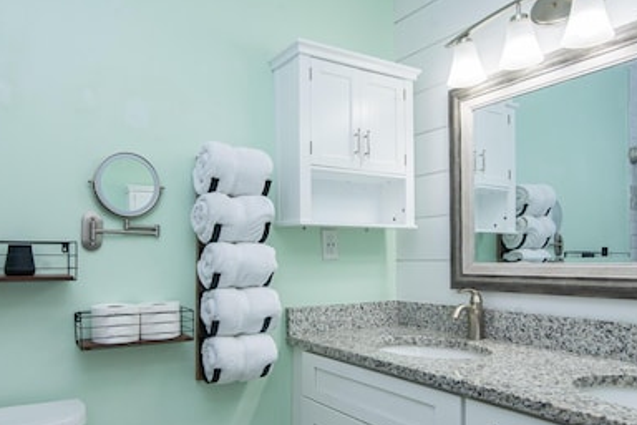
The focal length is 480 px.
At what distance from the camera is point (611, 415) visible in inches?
36.9

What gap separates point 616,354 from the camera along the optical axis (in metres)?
1.46

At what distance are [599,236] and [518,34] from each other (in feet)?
2.29

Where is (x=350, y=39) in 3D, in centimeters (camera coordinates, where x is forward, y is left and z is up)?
(215, -12, 73)

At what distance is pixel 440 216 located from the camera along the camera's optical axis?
6.67 feet

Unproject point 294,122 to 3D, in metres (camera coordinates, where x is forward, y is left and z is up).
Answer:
(1.76, 0.09, 0.32)

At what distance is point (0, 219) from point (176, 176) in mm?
548

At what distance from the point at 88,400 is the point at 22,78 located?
0.99 meters

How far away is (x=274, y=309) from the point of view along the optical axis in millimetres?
1582

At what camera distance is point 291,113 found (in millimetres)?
1781

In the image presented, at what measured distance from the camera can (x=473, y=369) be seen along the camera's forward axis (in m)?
1.31

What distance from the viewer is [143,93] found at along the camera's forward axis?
1.59m

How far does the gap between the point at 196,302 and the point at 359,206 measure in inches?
31.4

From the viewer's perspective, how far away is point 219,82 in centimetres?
176

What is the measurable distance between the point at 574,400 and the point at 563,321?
62cm

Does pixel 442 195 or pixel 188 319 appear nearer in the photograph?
pixel 188 319

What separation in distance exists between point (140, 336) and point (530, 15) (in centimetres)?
165

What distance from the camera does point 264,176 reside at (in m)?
1.60

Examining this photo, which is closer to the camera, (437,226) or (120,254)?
(120,254)

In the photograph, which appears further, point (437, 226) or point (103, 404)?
point (437, 226)

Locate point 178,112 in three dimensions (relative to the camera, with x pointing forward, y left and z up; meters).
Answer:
(1.66, 0.49, 0.34)
